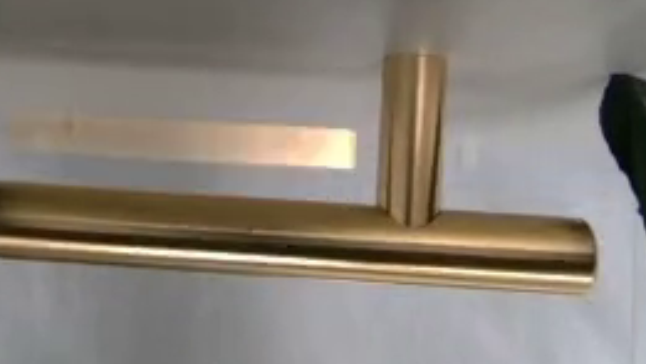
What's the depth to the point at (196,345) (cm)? The range from the camera to the point at (196,345) is 51 centimetres.
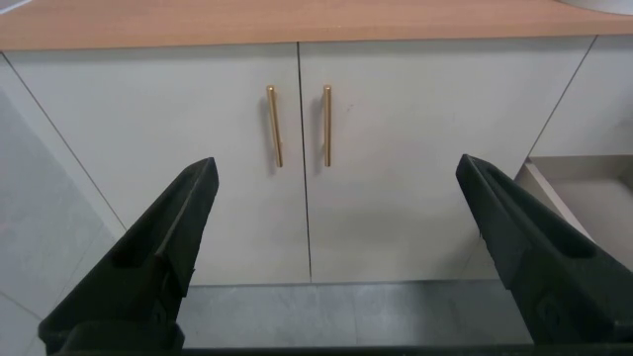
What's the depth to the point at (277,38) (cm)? The range from the camera to the point at (277,38) is 38 centimetres.
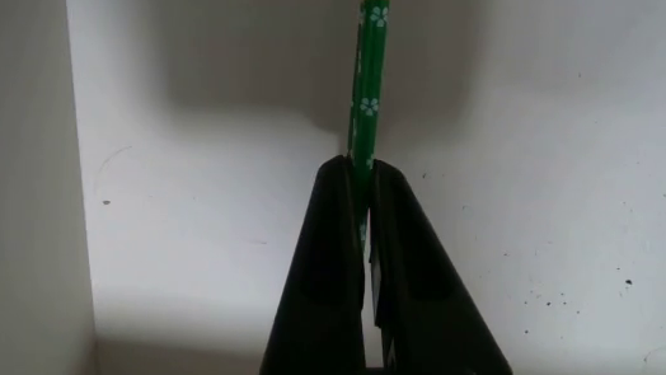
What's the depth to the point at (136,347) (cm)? The range from the camera to the point at (136,347) is 19 centimetres.
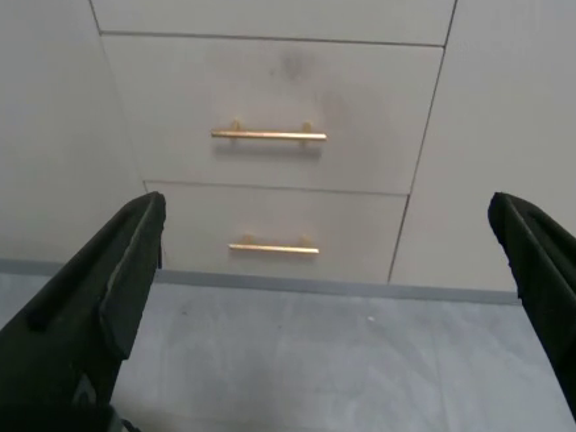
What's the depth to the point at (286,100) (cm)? The range from the camera to the point at (286,100) is 54 centimetres.
